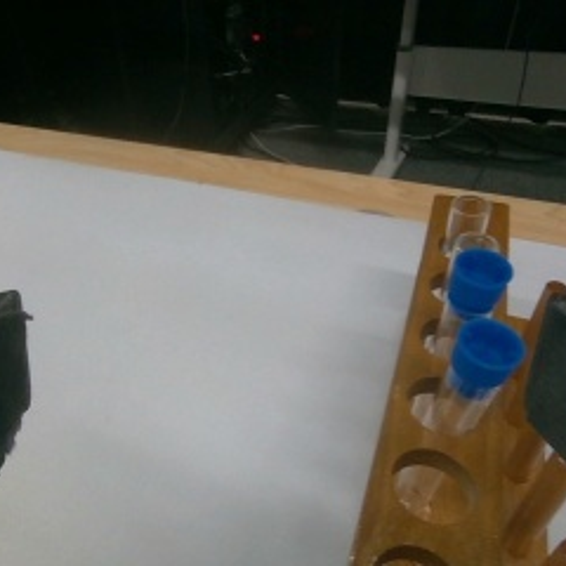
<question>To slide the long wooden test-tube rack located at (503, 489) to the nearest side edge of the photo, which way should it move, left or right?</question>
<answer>Right.</answer>
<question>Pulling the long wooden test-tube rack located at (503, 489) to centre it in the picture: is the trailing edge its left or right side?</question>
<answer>Right.</answer>
